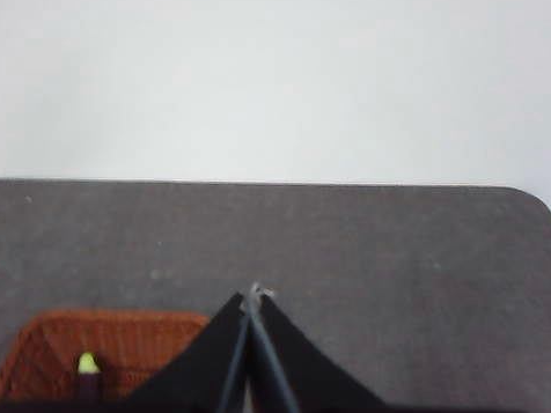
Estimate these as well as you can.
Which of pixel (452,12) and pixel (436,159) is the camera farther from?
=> Pixel (436,159).
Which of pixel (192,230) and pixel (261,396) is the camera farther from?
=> Pixel (192,230).
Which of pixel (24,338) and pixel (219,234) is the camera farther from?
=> Pixel (219,234).
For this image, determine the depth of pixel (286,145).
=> 74.6 centimeters.
